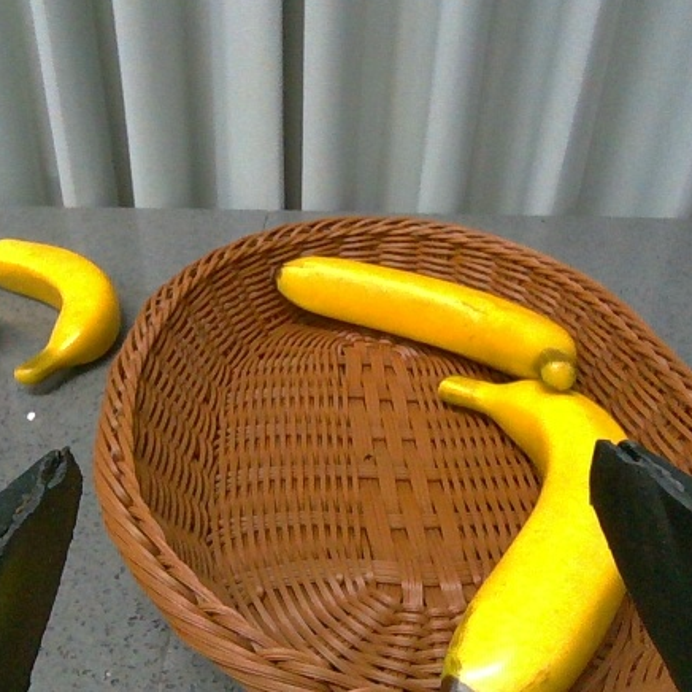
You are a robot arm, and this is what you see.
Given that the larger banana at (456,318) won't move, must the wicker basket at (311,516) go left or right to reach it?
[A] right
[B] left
A
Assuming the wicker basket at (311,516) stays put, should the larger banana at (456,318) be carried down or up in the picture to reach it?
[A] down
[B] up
A
